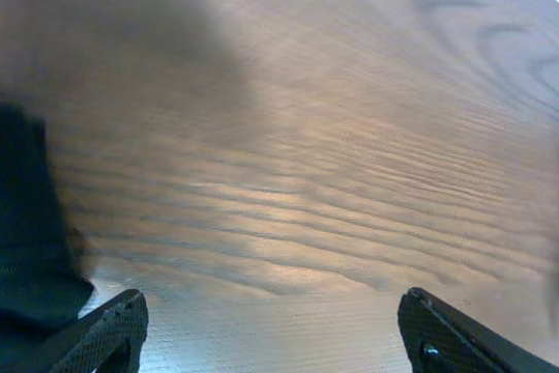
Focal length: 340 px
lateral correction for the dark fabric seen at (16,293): Left
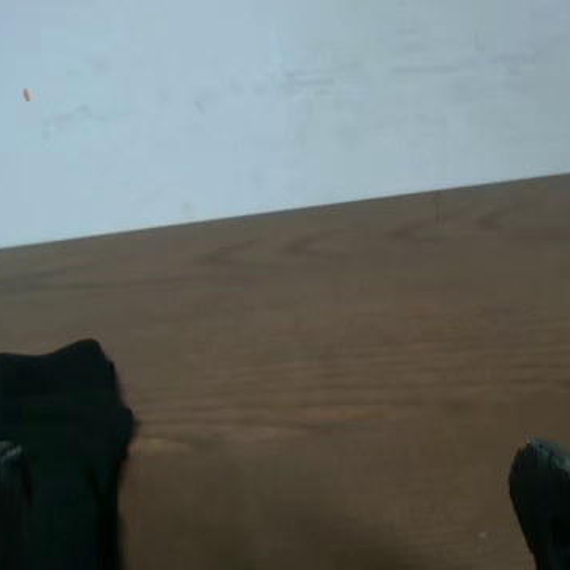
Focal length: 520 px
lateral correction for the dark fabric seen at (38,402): Left
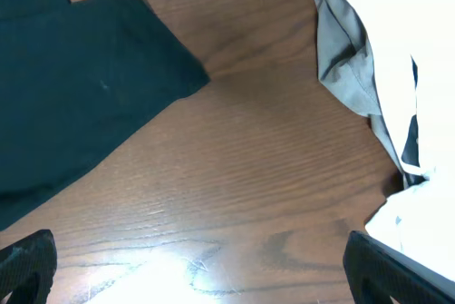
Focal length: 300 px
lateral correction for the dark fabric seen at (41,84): Left
